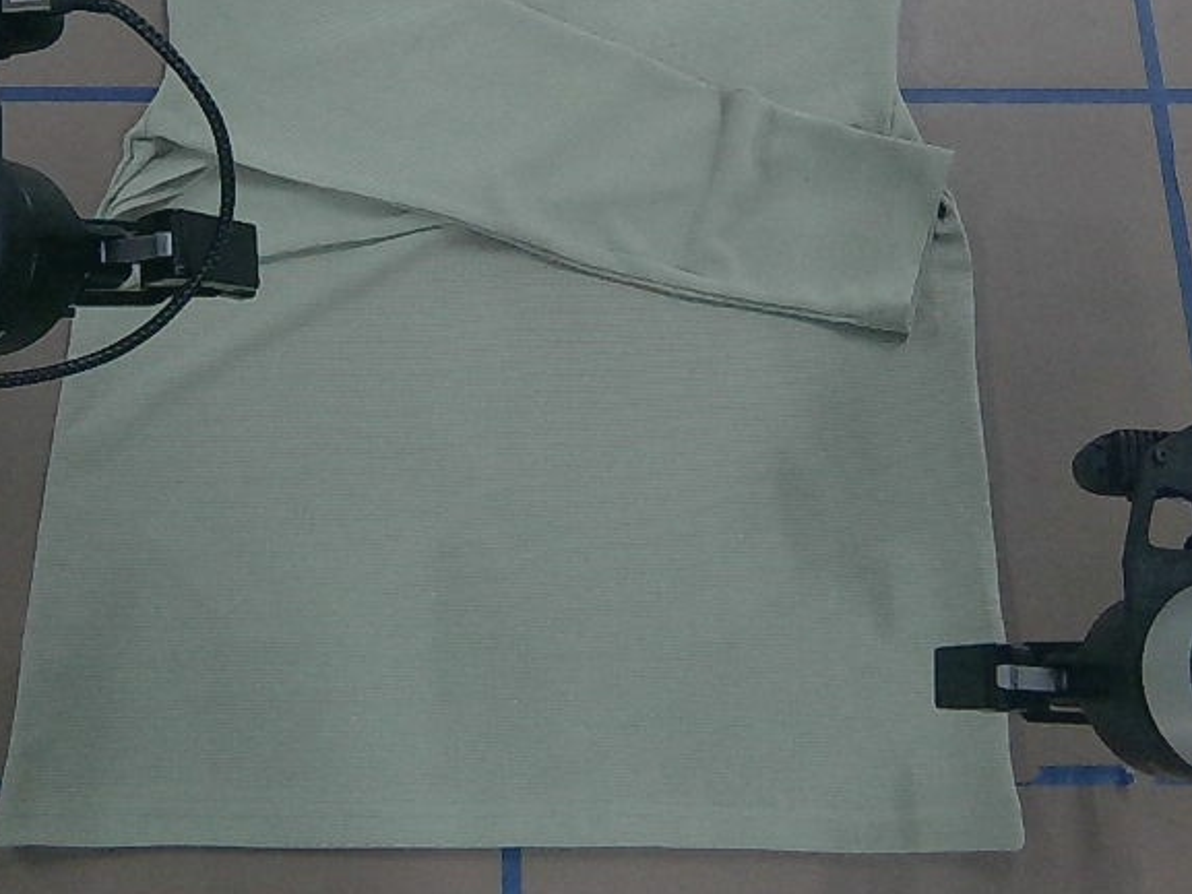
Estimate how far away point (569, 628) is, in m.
0.79
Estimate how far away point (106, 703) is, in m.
0.77
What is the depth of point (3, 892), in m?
0.73
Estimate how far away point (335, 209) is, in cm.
86.1
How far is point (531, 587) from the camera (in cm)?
79.0
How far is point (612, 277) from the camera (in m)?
0.85
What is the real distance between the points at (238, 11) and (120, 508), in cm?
31.6
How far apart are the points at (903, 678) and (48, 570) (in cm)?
46.7
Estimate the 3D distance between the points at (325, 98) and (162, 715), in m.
0.37
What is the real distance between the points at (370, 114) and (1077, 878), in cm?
57.6
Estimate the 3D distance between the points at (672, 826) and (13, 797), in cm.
33.8
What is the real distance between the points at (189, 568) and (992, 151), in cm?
53.6
